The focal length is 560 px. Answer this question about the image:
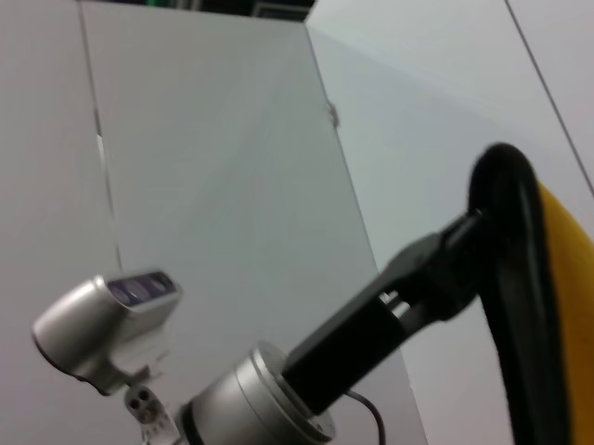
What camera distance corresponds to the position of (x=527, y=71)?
65.6cm

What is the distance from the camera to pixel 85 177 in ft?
2.695

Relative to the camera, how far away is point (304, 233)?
0.913 m

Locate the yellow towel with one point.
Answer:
(566,307)

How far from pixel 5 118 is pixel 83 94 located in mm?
118

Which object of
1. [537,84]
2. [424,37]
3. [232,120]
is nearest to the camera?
[537,84]

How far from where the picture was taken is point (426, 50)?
80.7 centimetres

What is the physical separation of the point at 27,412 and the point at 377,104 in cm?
66.5

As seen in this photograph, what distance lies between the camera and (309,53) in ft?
3.555

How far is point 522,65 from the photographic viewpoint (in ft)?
2.172

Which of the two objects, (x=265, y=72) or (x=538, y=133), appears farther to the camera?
(x=265, y=72)

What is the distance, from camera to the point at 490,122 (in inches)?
27.96

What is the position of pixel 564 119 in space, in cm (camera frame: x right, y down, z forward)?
(28.4, -11.4, 61.7)

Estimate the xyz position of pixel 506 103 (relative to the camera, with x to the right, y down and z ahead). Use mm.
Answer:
(246, -146, 685)

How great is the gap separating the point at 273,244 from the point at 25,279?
0.349 metres

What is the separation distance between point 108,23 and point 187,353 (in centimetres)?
55.7

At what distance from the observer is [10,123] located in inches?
31.88

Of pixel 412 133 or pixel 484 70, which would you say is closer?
pixel 484 70
